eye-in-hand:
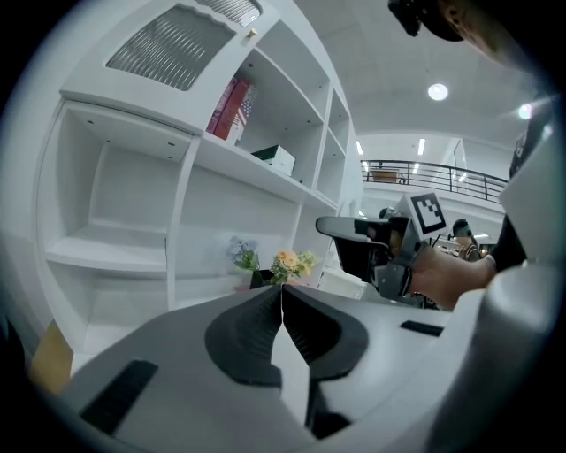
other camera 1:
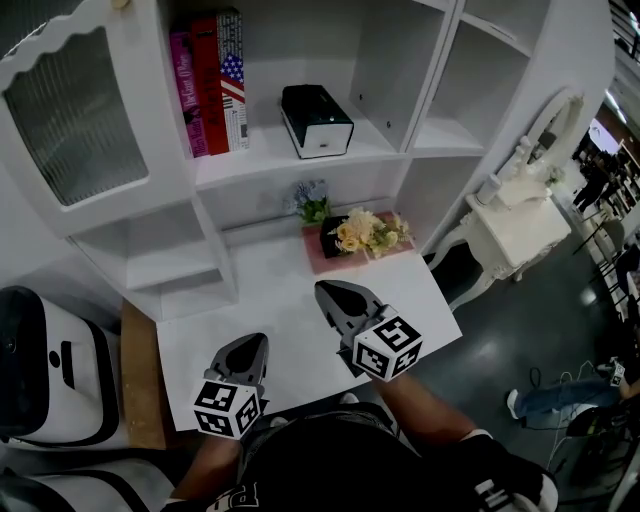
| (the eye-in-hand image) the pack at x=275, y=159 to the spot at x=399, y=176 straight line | 194.1 in. |
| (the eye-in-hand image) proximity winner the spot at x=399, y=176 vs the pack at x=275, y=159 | The pack at x=275, y=159. |
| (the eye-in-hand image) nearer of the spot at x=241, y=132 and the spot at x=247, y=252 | The spot at x=241, y=132. |
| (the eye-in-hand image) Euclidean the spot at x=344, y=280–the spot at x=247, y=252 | 39.1 in. |
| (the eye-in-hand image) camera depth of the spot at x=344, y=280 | 43.2 in. |
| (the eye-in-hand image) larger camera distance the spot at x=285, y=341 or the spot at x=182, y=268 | The spot at x=182, y=268. |
